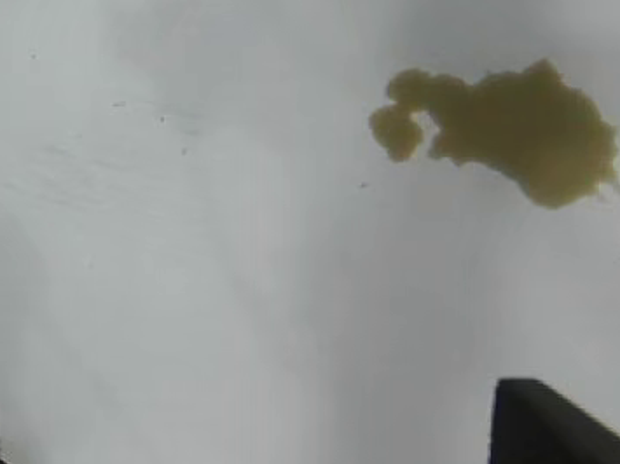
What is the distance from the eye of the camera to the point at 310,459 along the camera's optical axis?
13.81 inches

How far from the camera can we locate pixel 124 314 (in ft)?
1.282

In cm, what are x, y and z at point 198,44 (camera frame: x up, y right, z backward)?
(7.4, -4.4, -35.1)

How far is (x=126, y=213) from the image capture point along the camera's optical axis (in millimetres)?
383

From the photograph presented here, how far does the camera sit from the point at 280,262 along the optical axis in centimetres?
34.7

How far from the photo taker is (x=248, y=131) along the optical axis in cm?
34.6

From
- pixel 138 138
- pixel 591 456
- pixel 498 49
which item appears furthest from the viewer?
pixel 138 138

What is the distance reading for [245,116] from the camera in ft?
1.133

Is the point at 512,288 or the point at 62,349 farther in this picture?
the point at 62,349

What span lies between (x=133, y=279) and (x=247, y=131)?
8.9 centimetres

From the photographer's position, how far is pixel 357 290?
13.03 inches

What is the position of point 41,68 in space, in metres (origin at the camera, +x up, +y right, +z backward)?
(0.074, -0.122, -0.398)

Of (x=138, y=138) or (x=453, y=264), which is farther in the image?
(x=138, y=138)

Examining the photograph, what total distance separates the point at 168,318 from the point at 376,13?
156 millimetres

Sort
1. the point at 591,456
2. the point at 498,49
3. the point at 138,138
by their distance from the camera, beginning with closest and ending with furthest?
1. the point at 591,456
2. the point at 498,49
3. the point at 138,138

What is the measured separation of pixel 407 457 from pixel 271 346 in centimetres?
6.6

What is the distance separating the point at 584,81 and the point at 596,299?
2.63 inches

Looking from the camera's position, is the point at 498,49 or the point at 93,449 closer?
the point at 498,49

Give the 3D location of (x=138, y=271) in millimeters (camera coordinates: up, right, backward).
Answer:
(-17, -74, -384)

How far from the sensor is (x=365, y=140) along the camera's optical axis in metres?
0.320

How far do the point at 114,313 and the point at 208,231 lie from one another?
67 millimetres

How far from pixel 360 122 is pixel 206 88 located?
0.070 metres

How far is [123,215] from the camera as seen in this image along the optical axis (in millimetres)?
384
